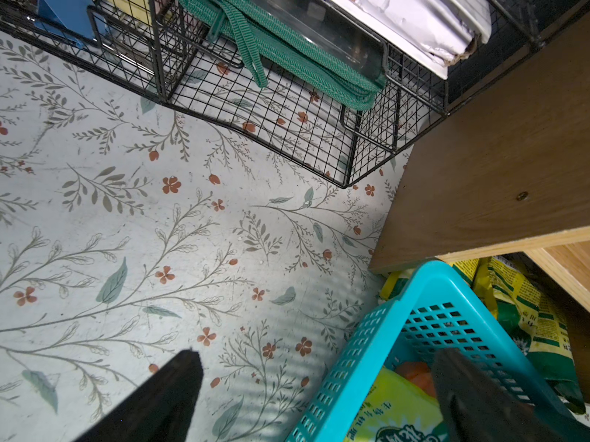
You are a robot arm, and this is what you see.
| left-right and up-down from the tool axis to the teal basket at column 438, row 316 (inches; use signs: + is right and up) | (5, -4) |
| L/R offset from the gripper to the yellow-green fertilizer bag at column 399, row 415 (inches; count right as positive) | 3 |
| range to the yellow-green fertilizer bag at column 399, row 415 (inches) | 8 |
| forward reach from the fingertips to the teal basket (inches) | 4 |
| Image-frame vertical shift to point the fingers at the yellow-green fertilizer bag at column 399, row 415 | down |
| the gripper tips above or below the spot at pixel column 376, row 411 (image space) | above |
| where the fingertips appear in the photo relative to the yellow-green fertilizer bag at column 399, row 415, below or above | above |
